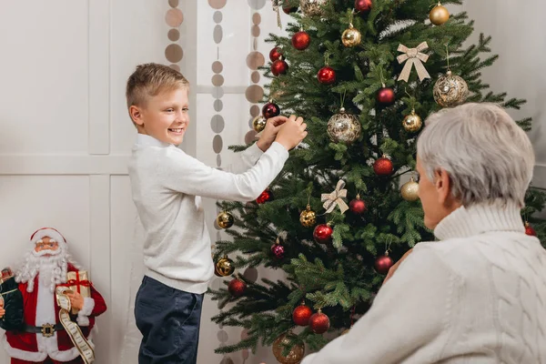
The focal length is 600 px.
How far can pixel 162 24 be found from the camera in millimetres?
3068

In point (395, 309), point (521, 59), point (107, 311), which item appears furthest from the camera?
point (107, 311)

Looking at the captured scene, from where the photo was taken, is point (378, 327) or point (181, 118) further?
point (181, 118)

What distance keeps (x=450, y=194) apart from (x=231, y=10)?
83.4 inches

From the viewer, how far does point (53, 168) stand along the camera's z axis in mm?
2990

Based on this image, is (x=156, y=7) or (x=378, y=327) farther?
(x=156, y=7)

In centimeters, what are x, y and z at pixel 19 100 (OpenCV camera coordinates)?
(-124, -40, 295)

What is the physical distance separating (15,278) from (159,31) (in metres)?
1.39

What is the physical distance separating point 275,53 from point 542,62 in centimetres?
110

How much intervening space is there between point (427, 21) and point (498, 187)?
1.79 m

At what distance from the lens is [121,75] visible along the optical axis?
305cm

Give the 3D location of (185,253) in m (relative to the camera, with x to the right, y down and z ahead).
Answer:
(-0.30, 0.24, 2.03)

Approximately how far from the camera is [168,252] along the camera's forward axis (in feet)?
6.63

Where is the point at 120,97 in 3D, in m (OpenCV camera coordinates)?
(-0.77, -0.43, 3.05)

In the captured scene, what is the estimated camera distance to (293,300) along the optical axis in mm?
2176

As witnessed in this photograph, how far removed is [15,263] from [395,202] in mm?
1911

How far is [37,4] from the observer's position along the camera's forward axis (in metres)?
2.94

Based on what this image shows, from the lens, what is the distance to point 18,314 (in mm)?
2715

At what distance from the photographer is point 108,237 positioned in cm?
308

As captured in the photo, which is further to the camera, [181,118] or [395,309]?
[181,118]

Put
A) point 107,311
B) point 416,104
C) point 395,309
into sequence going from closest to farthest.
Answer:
point 395,309, point 416,104, point 107,311

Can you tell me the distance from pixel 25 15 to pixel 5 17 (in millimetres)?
93

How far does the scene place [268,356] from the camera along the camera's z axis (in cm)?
317
